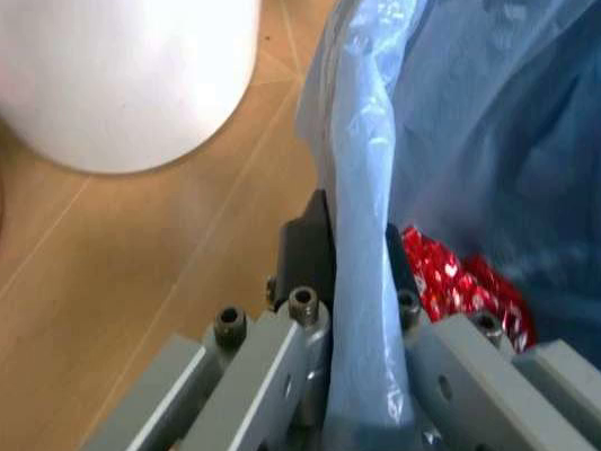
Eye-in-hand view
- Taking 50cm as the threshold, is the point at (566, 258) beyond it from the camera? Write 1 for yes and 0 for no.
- 0
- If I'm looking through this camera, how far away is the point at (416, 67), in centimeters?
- Depth: 17.7cm.
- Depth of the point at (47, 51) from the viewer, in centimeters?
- Maybe 28.7cm.
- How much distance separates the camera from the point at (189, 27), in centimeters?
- About 32.2cm.
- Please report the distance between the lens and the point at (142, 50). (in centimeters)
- 30.9cm from the camera.
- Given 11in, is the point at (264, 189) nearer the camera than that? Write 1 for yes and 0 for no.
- 0
